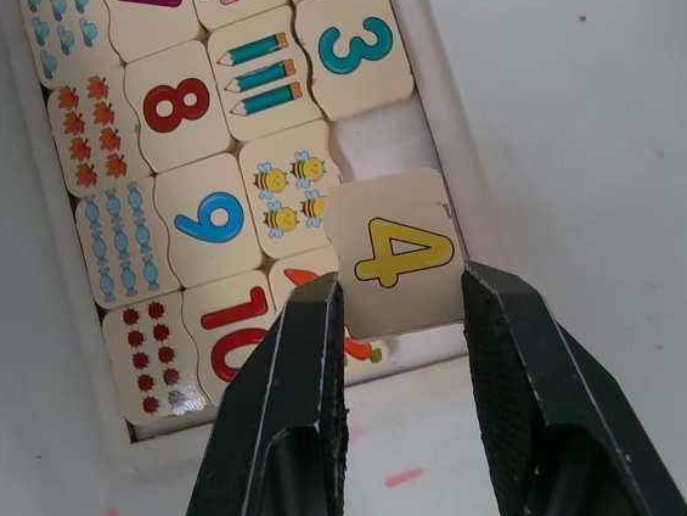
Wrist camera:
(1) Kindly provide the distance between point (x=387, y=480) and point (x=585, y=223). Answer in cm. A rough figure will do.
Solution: 9
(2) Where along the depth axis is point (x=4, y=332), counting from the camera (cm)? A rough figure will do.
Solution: 16
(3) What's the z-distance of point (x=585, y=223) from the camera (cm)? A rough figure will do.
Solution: 13
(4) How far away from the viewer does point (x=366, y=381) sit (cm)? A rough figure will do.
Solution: 14
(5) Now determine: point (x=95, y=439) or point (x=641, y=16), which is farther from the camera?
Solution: point (x=95, y=439)
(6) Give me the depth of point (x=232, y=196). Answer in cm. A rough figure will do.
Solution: 14
